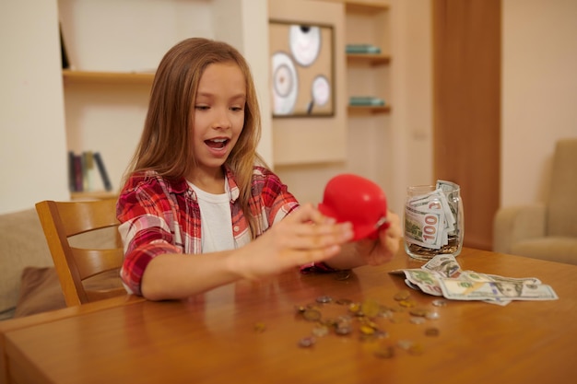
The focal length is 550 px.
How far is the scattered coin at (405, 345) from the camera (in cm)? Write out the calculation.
Edges: (397, 342), (412, 346)
Real size: about 2.0 cm
Apparent size = sqrt((412 - 397)^2 + (346 - 342)^2) = 16 px
Depth = focal length * real size / apparent size = 550 * 2.0 / 16 = 68.8 cm
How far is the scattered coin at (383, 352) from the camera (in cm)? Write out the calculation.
Edges: (375, 353), (395, 353)
Real size: about 2.4 cm
Apparent size = 395 - 375 = 20 px
Depth = focal length * real size / apparent size = 550 * 2.4 / 20 = 66.0 cm
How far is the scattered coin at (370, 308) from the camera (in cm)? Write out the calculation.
Edges: (360, 308), (380, 308)
Real size: about 2.9 cm
Apparent size = 380 - 360 = 20 px
Depth = focal length * real size / apparent size = 550 * 2.9 / 20 = 79.8 cm
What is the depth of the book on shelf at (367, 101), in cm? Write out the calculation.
Edges: (348, 101), (385, 101)
Real size: about 30.7 cm
Apparent size = 385 - 348 = 37 px
Depth = focal length * real size / apparent size = 550 * 30.7 / 37 = 456.4 cm
